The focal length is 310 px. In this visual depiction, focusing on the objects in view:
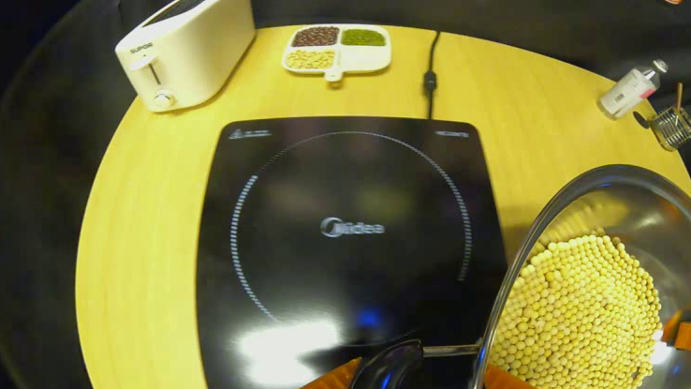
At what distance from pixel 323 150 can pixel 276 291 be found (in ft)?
0.48

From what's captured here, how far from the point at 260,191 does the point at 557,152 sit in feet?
1.24

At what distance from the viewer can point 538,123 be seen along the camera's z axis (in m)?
0.36

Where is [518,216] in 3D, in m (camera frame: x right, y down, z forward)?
(0.189, 0.023, 0.290)

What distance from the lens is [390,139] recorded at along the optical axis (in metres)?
0.28

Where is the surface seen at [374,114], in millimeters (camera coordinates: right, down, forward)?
(32, -111, 356)

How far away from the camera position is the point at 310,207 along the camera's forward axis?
0.25 meters

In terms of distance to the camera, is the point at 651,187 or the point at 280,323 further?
the point at 280,323

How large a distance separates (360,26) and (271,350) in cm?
51.9

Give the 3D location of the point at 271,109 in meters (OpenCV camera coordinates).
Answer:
(-0.096, -0.122, 0.358)

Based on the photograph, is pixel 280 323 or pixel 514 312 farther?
pixel 280 323

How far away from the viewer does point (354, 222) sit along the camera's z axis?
0.24 metres

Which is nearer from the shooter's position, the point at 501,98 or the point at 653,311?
the point at 653,311

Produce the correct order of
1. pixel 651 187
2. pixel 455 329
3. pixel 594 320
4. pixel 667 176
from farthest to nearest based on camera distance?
pixel 667 176, pixel 455 329, pixel 594 320, pixel 651 187

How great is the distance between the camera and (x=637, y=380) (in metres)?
0.10

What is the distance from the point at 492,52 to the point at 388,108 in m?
0.28

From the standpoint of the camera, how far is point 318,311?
210mm

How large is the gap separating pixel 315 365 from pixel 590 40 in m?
0.72

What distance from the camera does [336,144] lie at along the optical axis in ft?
0.91

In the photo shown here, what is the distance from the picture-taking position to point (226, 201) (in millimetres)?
256

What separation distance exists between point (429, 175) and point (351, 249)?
10.4 cm

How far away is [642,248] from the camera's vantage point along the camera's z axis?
5.53 inches

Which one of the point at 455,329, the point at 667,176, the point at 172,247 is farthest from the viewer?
the point at 667,176
